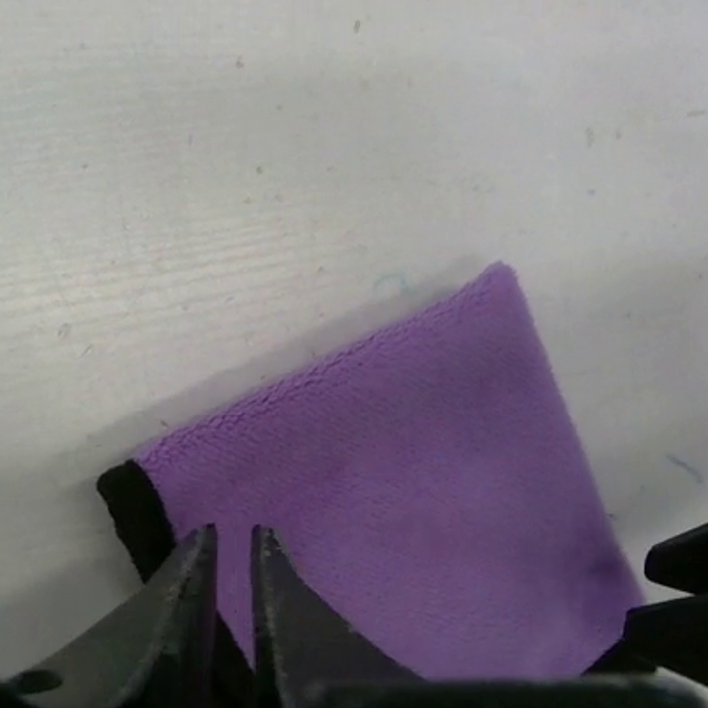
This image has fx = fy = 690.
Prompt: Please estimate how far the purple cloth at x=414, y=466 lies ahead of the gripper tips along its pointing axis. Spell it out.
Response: Five centimetres.

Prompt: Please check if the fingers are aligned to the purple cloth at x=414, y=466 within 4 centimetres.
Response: No.

